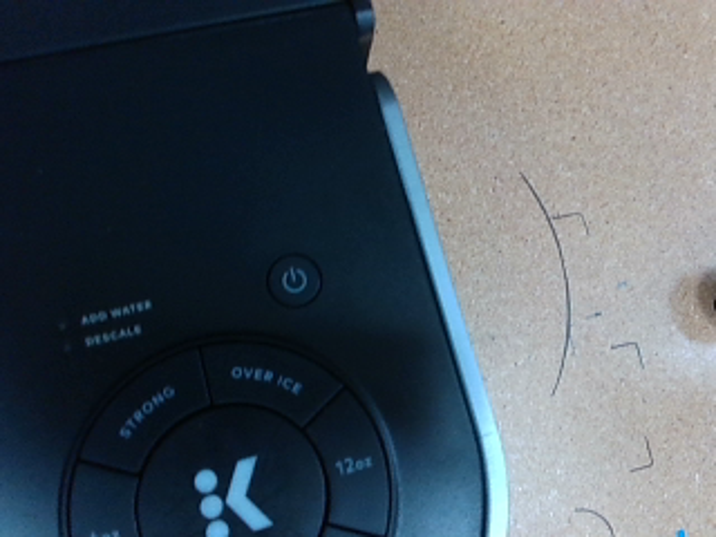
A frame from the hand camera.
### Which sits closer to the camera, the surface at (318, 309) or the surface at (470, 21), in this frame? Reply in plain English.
Checking the surface at (318, 309) against the surface at (470, 21), the one with less depth is the surface at (318, 309).

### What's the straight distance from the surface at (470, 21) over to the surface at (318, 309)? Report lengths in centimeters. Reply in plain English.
As the crow flies, the surface at (470, 21) to the surface at (318, 309) is 41.7 centimetres.

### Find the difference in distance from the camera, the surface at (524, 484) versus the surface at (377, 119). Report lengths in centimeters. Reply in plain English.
Along the optical axis, the surface at (524, 484) lies beyond the surface at (377, 119) by 28.9 centimetres.

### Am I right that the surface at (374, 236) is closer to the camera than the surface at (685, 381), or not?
yep

